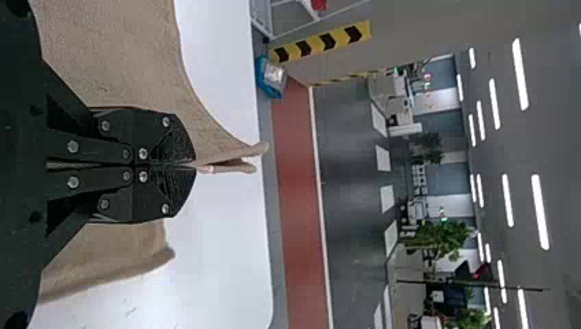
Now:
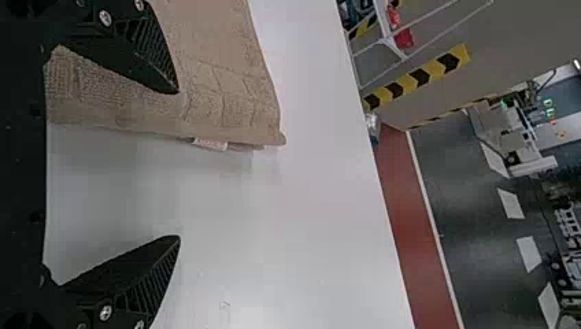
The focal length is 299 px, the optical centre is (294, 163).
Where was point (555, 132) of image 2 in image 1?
[426, 103]
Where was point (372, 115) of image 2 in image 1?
[279, 69]
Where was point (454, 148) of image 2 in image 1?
[348, 106]
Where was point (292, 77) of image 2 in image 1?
[200, 84]
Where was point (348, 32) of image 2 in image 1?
out of view
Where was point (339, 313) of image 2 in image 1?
[218, 262]
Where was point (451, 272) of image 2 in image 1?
[325, 212]
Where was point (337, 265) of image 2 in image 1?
[220, 231]
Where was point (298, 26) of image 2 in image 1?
[210, 32]
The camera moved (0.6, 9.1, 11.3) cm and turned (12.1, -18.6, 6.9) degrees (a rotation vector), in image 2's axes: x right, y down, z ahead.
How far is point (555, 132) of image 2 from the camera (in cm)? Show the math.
Match in image 1: (426, 103)
Lens distortion: small
Corrected for the turn = (426, 103) rotated by (-12.1, 18.6, -6.9) degrees = (554, 136)
Parallax in y = 136 - 132 = 4 px, too small to triangulate
Estimated depth ≈ 986.1 cm
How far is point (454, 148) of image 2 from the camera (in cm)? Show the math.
Match in image 1: (348, 106)
Lens distortion: small
Corrected for the turn = (348, 106) rotated by (-12.1, 18.6, -6.9) degrees = (452, 154)
Parallax in y = 154 - 148 = 6 px, too small to triangulate
Estimated depth ≈ 426.4 cm
